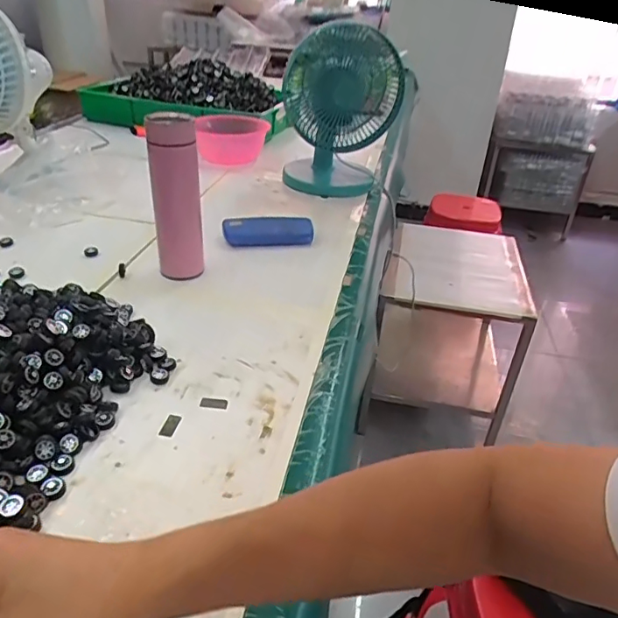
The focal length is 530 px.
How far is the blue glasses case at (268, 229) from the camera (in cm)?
85.6
